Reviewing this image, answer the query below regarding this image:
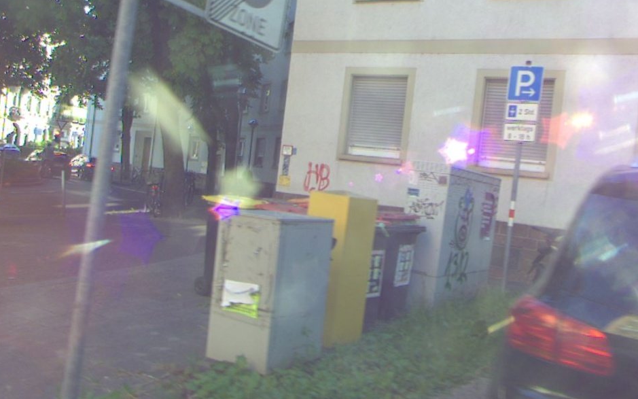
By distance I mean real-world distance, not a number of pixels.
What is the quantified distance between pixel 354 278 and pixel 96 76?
4393cm

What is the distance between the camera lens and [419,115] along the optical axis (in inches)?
492

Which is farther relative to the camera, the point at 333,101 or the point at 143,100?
the point at 143,100

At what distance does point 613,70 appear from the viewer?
10844 millimetres

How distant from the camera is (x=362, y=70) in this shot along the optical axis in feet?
43.2

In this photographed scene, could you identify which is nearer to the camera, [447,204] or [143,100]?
[447,204]

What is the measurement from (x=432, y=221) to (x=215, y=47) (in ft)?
24.4

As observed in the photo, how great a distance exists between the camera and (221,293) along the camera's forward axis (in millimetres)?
7127

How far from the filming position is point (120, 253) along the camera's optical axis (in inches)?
373

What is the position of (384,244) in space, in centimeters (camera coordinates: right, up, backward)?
(64, -42, -659)

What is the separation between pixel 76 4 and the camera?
1202 cm

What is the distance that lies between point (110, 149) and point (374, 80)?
43.5m

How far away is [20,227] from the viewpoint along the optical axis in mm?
11515

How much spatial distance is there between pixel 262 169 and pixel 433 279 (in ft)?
102

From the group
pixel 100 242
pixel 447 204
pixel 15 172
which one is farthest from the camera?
pixel 15 172

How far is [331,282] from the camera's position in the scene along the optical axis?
5.24 meters

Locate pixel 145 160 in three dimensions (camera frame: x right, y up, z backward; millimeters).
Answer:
(-13451, 2882, -51656)

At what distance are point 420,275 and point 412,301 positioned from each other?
432 millimetres

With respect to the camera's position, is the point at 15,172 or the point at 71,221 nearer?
the point at 71,221

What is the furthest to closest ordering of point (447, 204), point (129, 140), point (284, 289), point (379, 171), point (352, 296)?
point (129, 140), point (379, 171), point (447, 204), point (352, 296), point (284, 289)

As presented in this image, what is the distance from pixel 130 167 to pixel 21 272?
4532cm

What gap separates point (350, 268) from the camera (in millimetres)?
5393

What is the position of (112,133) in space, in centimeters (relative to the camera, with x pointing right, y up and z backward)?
(-1634, 500, -5295)
